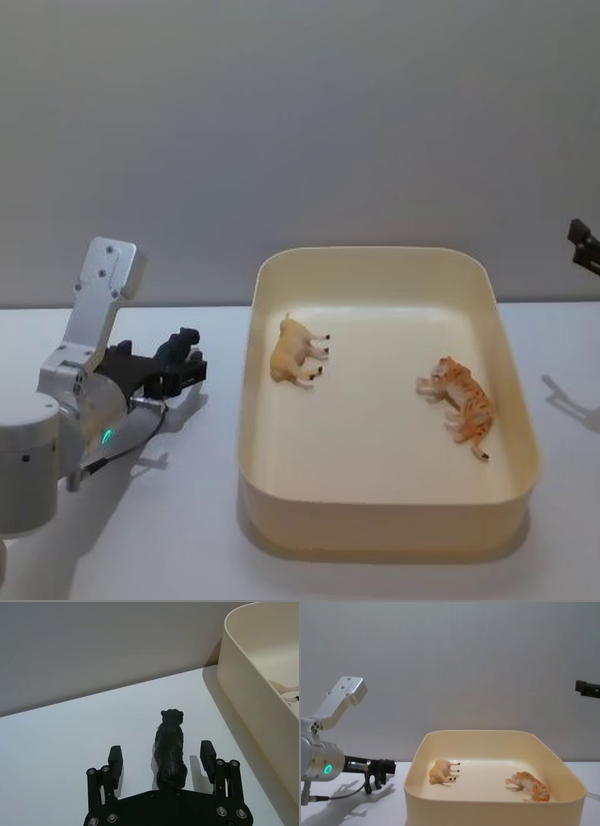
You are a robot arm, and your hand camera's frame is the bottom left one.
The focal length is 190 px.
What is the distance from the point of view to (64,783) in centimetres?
21.9

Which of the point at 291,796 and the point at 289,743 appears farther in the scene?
the point at 291,796

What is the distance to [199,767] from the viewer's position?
0.208 meters

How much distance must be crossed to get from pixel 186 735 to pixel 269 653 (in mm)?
185

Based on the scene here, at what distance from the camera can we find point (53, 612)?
7.28 inches

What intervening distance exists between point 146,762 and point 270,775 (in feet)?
0.435

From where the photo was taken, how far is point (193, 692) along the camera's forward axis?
0.888 ft

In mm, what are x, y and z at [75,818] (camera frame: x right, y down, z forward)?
(-76, 108, 197)

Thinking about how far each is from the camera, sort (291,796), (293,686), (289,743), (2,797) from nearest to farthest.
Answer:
(289,743), (291,796), (2,797), (293,686)

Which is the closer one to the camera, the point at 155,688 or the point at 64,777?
the point at 64,777

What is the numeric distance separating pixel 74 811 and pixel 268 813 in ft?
0.640

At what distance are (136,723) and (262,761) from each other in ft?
0.494

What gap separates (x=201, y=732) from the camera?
23.2cm

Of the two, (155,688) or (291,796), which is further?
(155,688)

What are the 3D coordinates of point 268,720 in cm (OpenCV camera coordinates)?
(11.3, 0.6, 18.1)

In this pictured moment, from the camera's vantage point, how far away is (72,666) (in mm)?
240

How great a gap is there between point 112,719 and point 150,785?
3.86 inches

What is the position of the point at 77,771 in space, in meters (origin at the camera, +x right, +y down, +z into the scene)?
(-0.085, 0.068, 0.226)

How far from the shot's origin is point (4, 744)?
252 millimetres

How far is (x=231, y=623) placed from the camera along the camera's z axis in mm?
231

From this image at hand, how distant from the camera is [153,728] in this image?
23.9cm

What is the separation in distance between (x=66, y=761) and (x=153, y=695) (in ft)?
0.463

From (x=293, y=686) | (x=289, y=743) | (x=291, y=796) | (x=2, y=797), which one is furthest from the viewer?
(x=293, y=686)
